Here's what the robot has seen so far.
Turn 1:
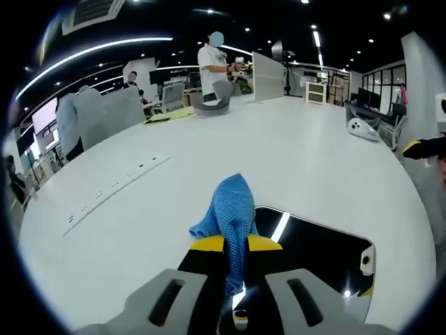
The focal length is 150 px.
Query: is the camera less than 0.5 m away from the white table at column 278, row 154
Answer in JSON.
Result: {"estimate": true}
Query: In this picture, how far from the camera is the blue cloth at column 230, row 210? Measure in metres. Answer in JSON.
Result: {"estimate_m": 0.116}
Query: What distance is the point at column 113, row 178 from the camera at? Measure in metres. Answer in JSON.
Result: {"estimate_m": 0.238}
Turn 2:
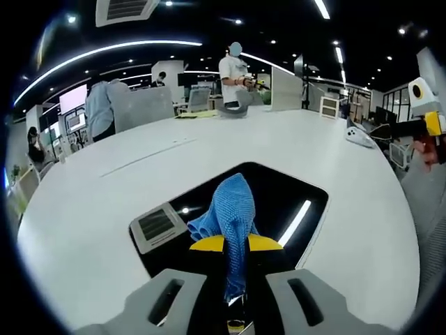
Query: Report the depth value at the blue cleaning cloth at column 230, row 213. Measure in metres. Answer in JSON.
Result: {"estimate_m": 0.114}
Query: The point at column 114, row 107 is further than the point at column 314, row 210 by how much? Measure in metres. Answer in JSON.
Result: {"estimate_m": 0.518}
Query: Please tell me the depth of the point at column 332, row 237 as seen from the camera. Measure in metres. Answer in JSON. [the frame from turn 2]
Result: {"estimate_m": 0.123}
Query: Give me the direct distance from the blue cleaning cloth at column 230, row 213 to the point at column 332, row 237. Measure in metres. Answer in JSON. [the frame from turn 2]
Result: {"estimate_m": 0.121}
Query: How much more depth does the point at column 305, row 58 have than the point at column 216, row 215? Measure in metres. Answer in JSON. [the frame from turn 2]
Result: {"estimate_m": 1.190}
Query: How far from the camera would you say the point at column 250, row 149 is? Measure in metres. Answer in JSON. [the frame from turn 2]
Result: {"estimate_m": 0.340}
